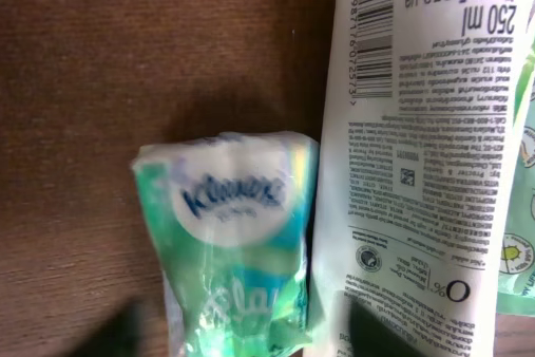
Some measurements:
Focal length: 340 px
Along the gripper's pointing direction, would the green packet at pixel x=227, y=185 lie beyond a 0.03 metres advance?
[A] No
[B] Yes
A
Seen from my wrist camera, is the green packet at pixel x=227, y=185 above or below my line, and how far?
[A] down by 0.032 metres
[B] up by 0.032 metres
B
What lateral offset separates the green packet at pixel x=227, y=185 from the gripper's fingertips in m?
Left by 0.004 metres
